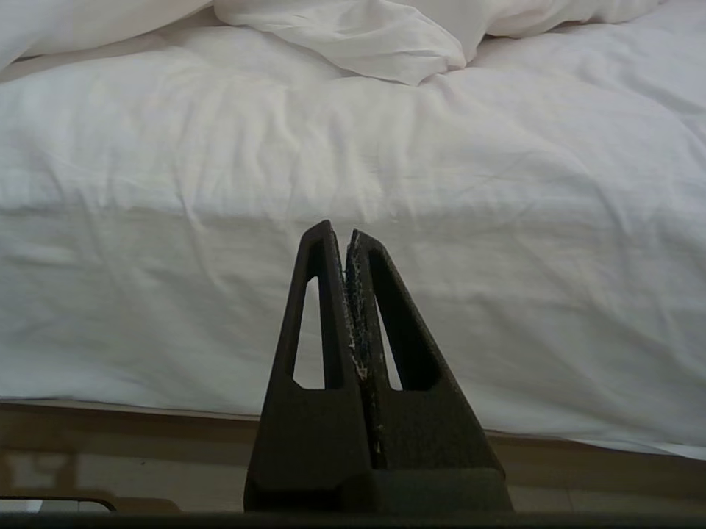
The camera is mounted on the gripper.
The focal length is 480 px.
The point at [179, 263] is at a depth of 13 inches.
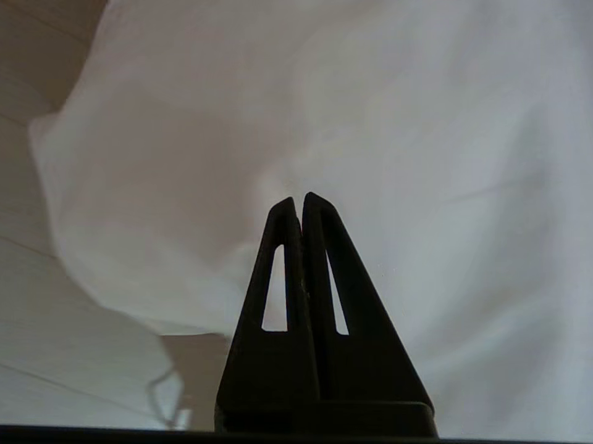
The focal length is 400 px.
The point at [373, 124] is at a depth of 7 inches.
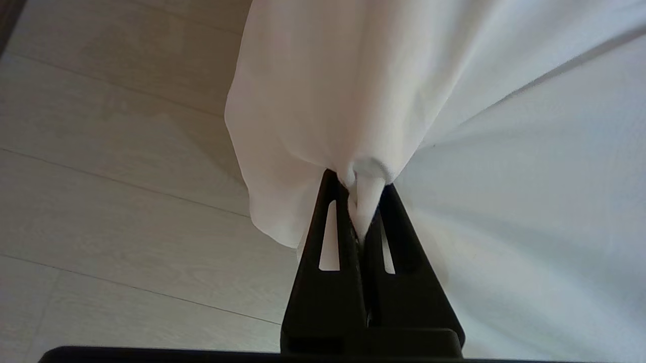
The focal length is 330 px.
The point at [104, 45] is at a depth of 28 inches.
